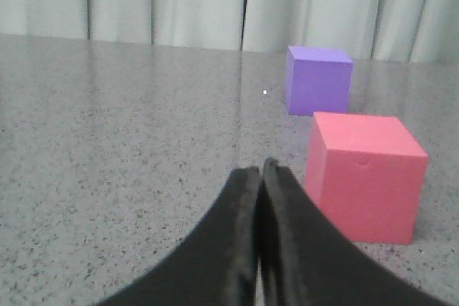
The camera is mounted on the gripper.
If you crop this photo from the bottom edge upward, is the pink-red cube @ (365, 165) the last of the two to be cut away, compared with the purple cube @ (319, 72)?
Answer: No.
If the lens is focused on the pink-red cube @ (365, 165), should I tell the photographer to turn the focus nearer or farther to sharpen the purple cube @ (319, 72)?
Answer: Farther.
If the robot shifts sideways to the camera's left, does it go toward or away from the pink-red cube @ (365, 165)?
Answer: Away from.
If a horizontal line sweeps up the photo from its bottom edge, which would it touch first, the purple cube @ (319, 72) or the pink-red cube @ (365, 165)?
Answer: The pink-red cube.
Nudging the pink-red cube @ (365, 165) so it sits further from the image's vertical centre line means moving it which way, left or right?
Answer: Right.
